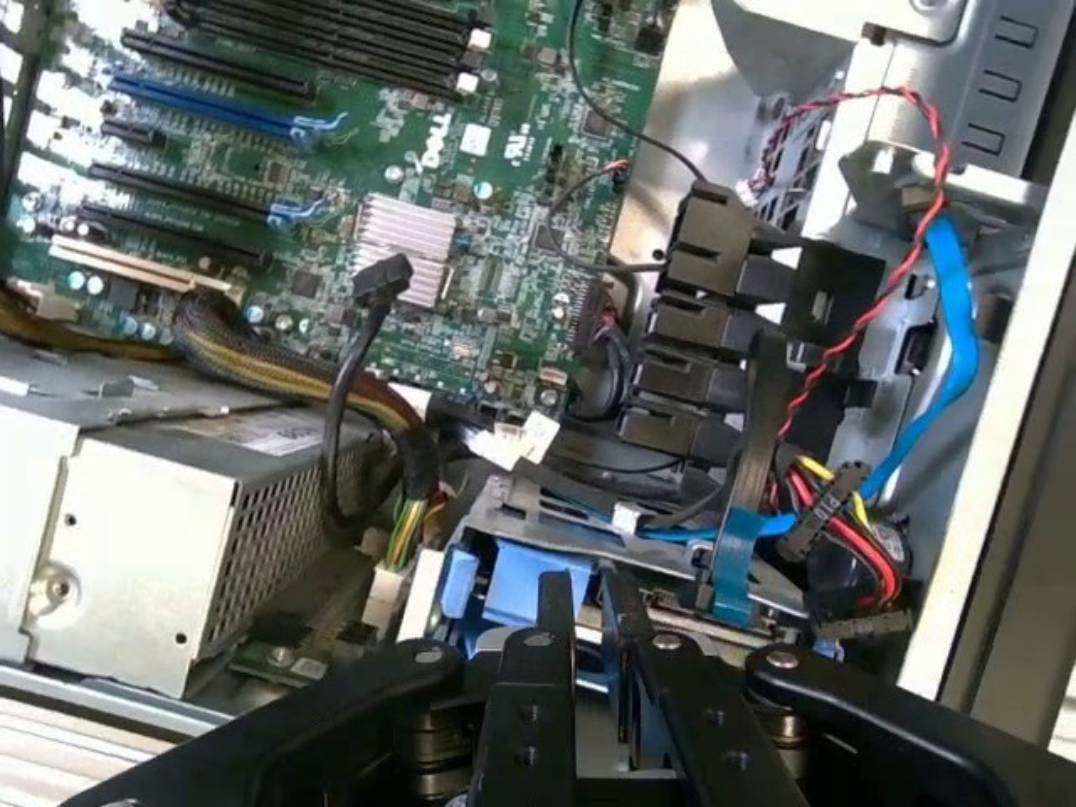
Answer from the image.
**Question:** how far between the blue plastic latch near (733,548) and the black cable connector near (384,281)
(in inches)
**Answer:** Roughly 6.8 inches in a straight line.

